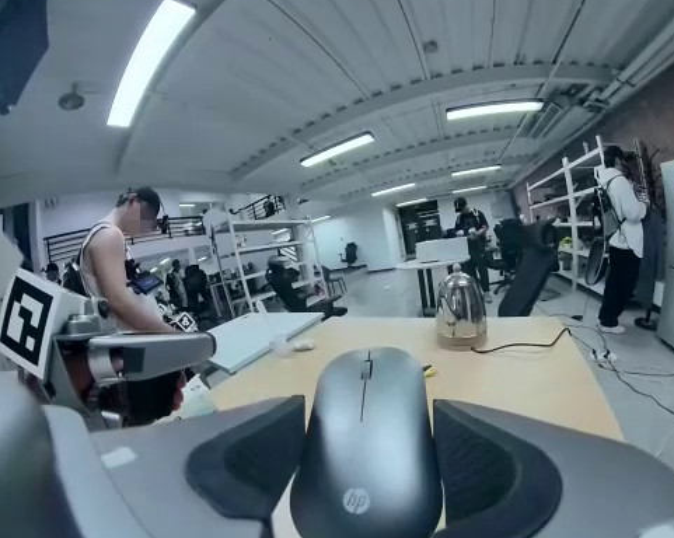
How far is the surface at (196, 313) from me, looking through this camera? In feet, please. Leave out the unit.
12.2

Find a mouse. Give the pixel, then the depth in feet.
(365, 435), 0.2 ft

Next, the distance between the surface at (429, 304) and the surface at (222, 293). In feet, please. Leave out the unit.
13.7

